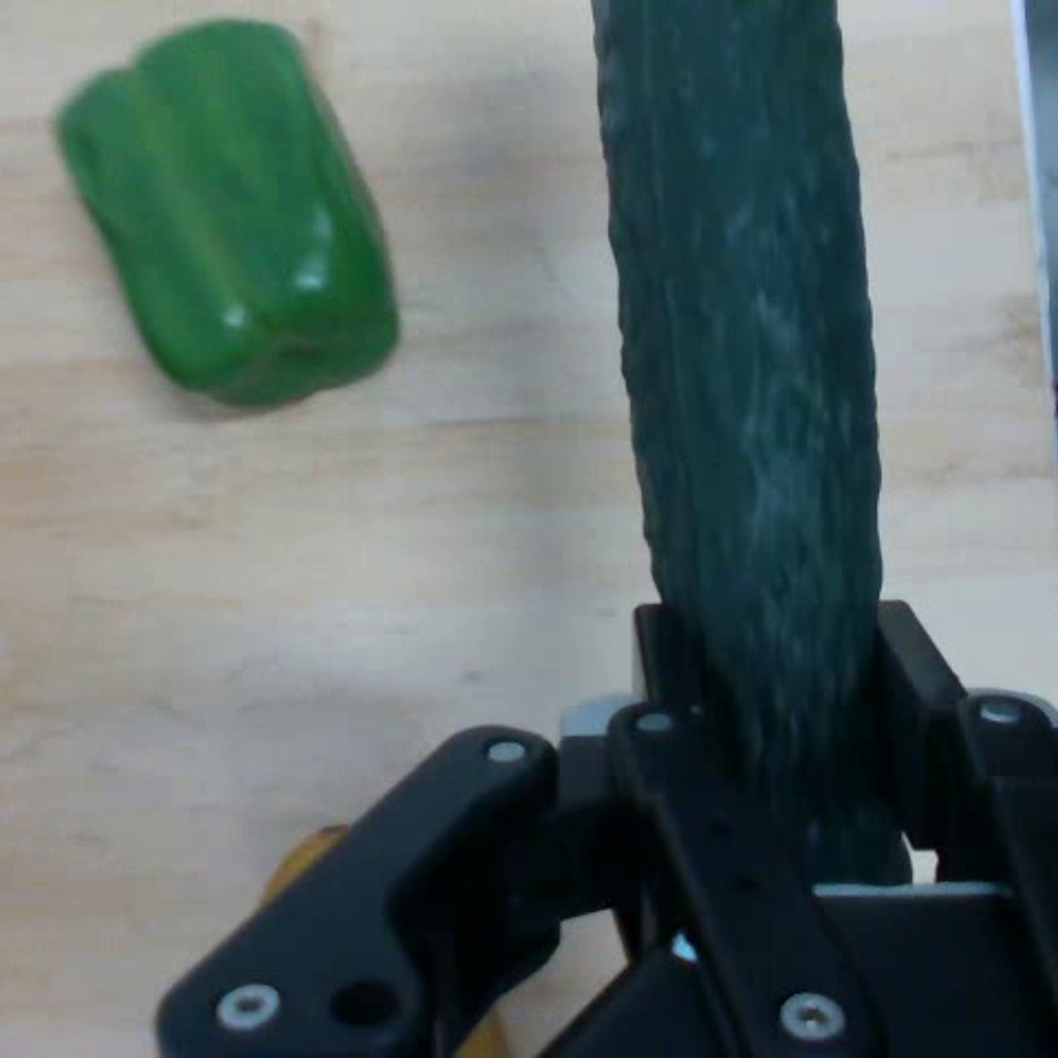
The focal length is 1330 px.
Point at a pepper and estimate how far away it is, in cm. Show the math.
Location: (236, 214)
Endpoints: (117, 271), (357, 164)
Apparent span = √((357 - 117)² + (271 - 164)²) = 263 px
Actual span ≈ 6.0 cm
Depth = focal length × actual span / apparent span = 1330 × 6.0 / 263 = 30.3 cm
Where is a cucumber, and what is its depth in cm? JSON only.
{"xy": [750, 375], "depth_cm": 17.2}
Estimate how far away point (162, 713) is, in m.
0.323
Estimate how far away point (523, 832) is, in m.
0.139
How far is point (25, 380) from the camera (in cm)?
34.4
